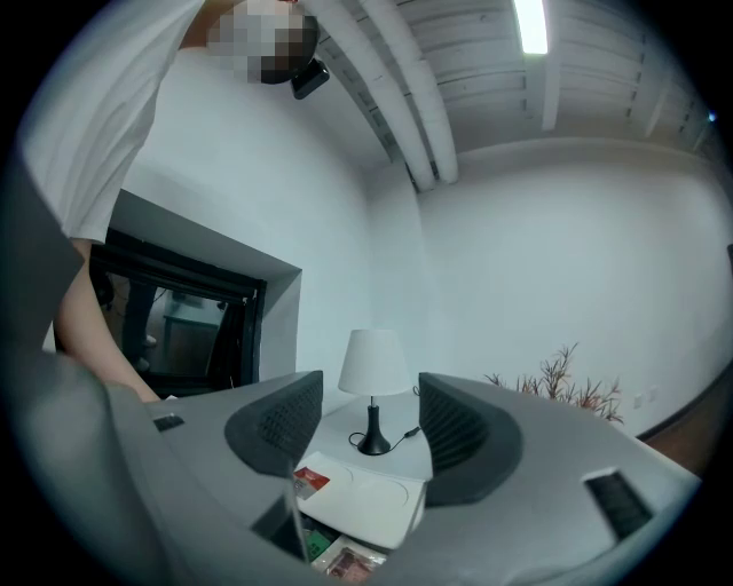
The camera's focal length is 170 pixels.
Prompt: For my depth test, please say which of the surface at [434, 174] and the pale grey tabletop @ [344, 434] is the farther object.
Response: The surface at [434, 174]

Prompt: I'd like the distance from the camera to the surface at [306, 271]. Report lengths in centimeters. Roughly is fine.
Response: 69 centimeters

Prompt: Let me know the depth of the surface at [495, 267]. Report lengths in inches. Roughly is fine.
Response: 38 inches

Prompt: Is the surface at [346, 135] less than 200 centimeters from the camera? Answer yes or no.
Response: Yes

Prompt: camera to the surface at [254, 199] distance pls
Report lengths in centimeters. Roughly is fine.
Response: 50 centimeters

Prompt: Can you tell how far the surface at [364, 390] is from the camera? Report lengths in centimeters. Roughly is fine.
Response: 38 centimeters

